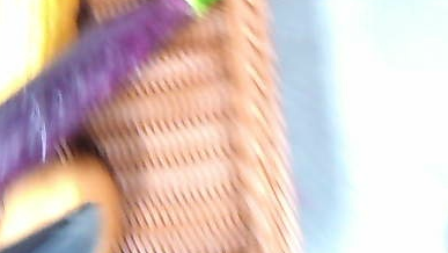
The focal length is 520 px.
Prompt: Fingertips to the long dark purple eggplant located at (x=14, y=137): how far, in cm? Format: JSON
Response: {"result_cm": 17.3}

